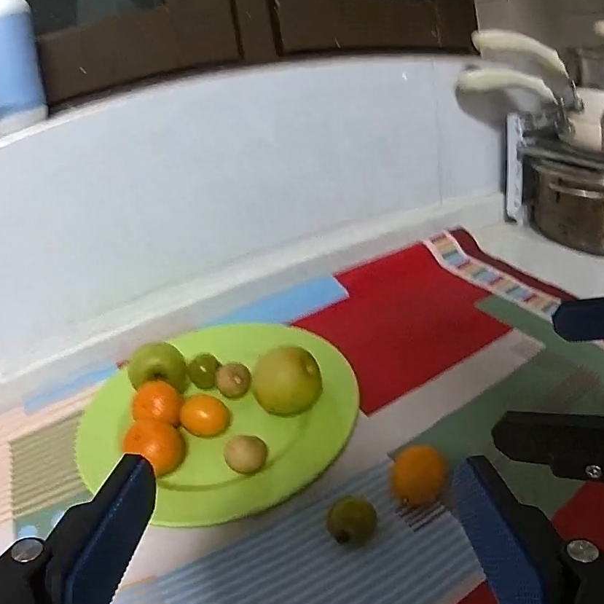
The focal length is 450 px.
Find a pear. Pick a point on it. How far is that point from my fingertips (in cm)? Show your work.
Where the fingertips would meet: pixel (302, 456), depth ≈ 13.1 cm
Pear: pixel (288, 379), depth ≈ 30.5 cm
Forward = object depth - fingertip depth = 30.5 - 13.1 = 17.4 cm
Right of the fingertips ≈ -1.0 cm
Down from the fingertips ≈ -0.8 cm
Distance = √(forward² + right² + down²) = √(17.4² + (-1.0)² + (-0.8)²) = 17.4 cm
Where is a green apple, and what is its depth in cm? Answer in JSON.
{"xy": [157, 363], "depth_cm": 33.9}
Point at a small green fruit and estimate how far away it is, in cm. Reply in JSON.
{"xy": [352, 520], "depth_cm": 22.5}
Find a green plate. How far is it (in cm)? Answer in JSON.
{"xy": [310, 465], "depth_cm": 26.9}
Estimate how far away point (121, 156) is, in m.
0.345
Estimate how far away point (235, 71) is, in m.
0.380
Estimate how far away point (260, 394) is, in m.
0.311
